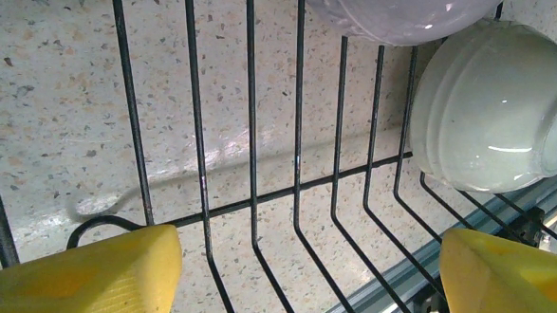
lateral correction for the white bowl seen at <500, 112>: Right.
the dish rack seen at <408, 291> left/right of gripper: Right.
fingers-to-dish rack vertical offset, tool frame: 226 mm down.
axial distance tip to the dish rack: 158 mm.
